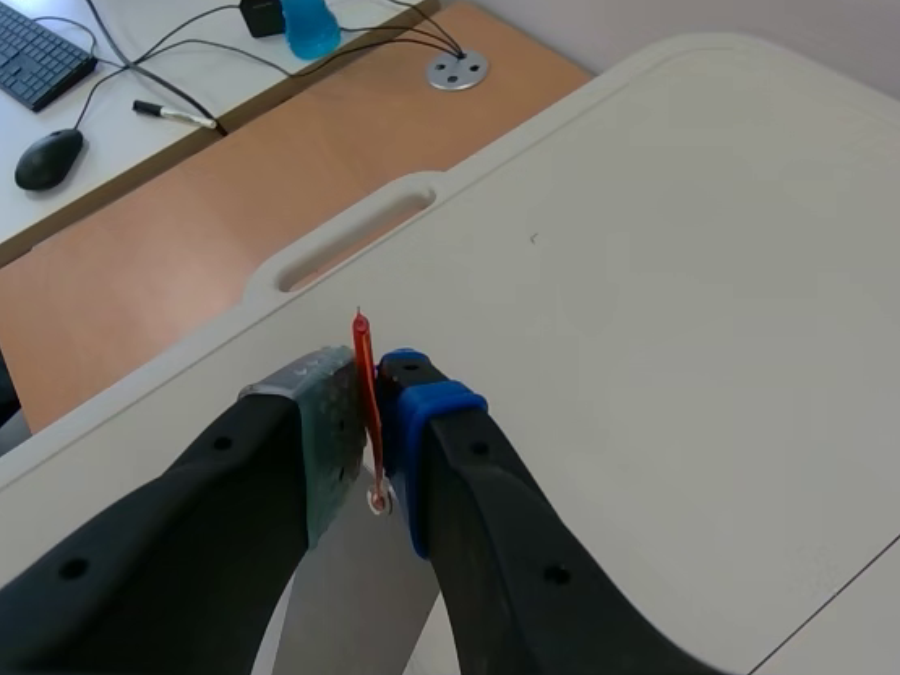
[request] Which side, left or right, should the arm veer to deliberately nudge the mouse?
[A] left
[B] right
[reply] [A] left
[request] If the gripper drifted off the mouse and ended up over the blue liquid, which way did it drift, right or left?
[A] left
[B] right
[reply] [B] right
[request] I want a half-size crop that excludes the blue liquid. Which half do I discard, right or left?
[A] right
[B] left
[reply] [B] left
